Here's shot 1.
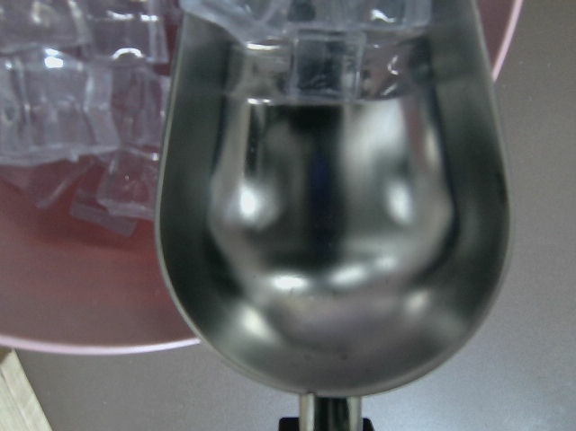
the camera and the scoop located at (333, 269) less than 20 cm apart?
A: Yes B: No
A
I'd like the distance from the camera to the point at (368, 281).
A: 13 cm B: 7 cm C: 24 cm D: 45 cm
A
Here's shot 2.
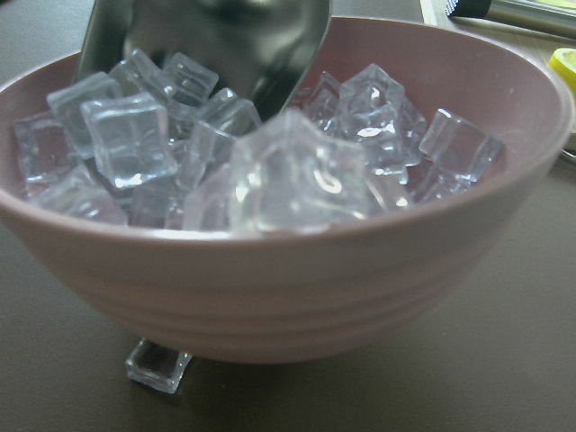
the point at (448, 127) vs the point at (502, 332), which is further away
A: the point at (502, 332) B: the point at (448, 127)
A
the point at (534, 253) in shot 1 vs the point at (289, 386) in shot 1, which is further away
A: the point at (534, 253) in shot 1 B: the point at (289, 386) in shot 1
A
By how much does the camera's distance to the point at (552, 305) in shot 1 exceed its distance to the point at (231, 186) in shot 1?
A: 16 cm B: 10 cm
A
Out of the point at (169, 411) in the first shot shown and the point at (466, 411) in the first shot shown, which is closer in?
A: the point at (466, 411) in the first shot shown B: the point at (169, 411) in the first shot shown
B
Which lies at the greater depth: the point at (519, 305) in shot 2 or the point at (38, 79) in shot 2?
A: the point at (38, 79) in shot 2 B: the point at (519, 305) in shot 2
B
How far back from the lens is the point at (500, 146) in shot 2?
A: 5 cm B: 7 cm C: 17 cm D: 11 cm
C
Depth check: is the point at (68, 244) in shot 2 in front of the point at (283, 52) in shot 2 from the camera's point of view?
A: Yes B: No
A
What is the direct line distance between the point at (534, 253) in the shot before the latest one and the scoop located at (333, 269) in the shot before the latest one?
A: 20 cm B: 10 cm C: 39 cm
A
